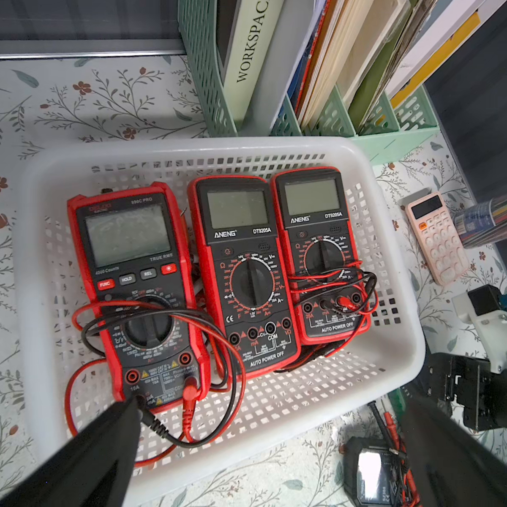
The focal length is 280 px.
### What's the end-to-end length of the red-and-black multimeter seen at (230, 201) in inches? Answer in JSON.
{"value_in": 7.2}

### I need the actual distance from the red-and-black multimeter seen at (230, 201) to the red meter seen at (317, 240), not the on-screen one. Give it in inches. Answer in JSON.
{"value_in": 4.2}

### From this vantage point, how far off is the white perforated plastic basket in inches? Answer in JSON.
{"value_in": 10.6}

